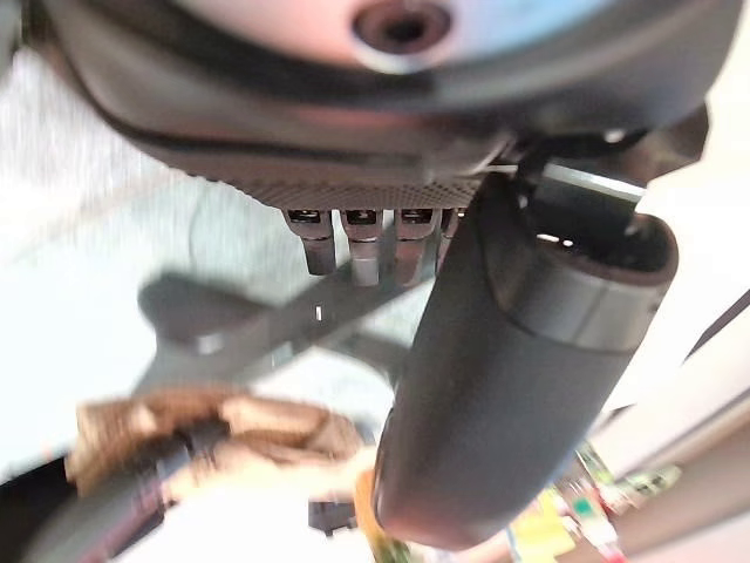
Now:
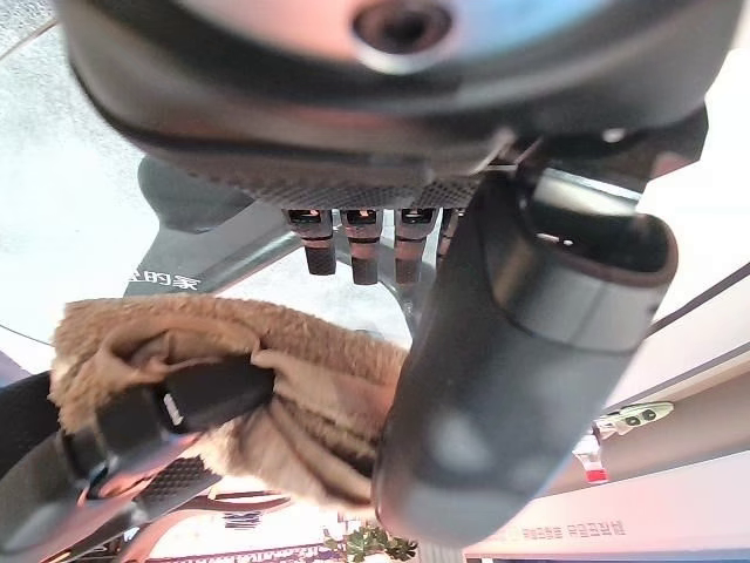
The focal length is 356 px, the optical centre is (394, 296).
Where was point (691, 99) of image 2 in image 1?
on the gripper
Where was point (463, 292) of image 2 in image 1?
on the gripper
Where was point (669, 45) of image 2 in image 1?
on the gripper
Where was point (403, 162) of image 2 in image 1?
on the gripper
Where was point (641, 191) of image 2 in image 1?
on the gripper
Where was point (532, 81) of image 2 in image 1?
on the gripper
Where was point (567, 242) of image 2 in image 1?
on the gripper
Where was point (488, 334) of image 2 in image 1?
on the gripper
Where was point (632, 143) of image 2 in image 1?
on the gripper
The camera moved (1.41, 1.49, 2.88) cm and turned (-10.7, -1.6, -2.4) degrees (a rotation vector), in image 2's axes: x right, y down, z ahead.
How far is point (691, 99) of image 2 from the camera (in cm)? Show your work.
Same point in image 1: it moves with the camera, so can't triangulate
Estimated depth ≈ 4.9 cm
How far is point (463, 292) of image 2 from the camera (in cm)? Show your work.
Same point in image 1: it moves with the camera, so can't triangulate
Estimated depth ≈ 6.5 cm
